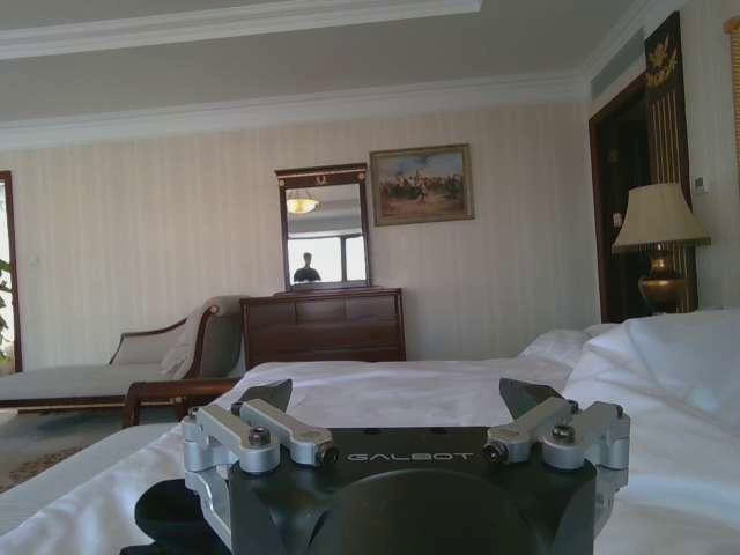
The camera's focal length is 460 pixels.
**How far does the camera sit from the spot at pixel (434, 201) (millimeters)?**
3645

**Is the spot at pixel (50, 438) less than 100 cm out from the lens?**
Nope.

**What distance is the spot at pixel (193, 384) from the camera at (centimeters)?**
178.1

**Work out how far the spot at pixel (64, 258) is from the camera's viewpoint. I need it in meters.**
3.842

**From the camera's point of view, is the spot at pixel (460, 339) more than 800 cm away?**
Nope.

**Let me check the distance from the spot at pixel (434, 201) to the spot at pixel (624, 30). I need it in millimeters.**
1664

